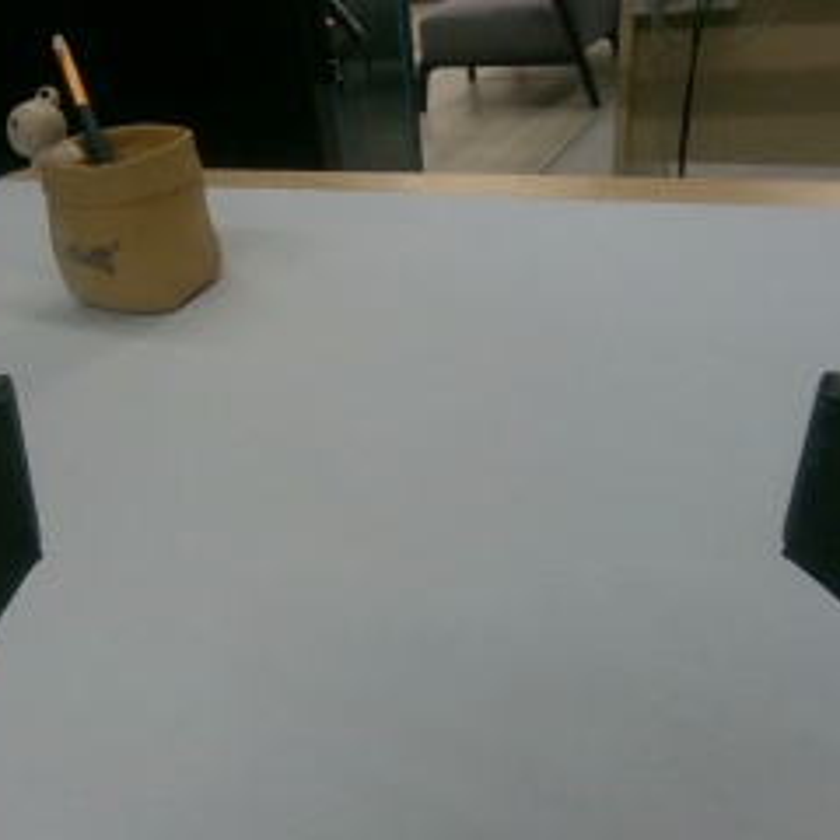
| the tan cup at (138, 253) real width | 7.7 cm |
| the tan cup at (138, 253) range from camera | 36.6 cm |
